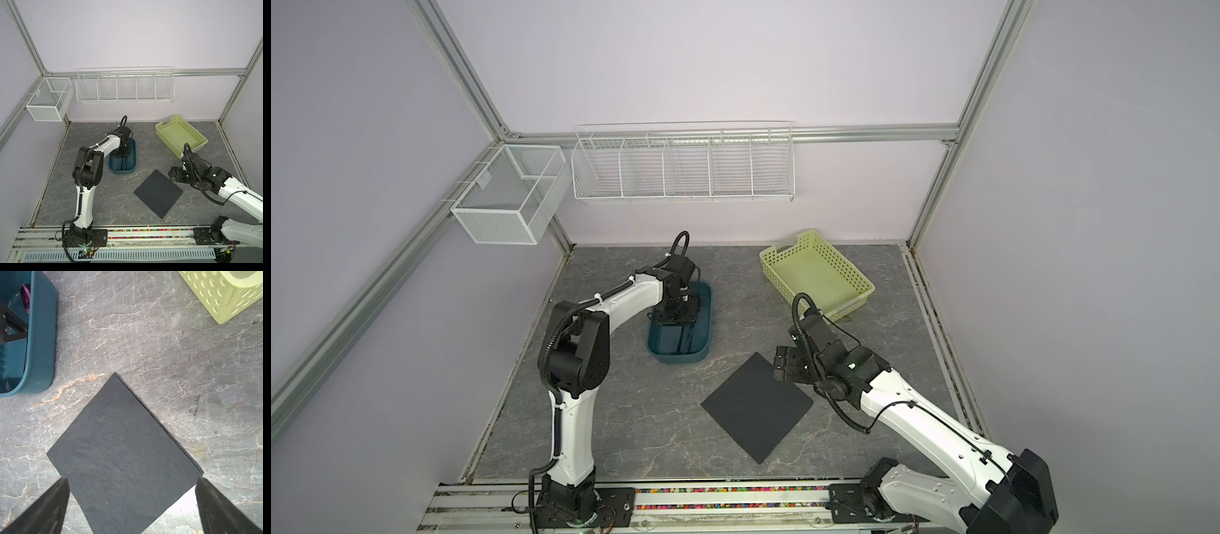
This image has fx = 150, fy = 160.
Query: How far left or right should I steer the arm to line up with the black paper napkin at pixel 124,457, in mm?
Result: 10 millimeters to the left.
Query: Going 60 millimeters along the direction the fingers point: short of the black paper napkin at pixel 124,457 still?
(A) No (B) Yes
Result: B
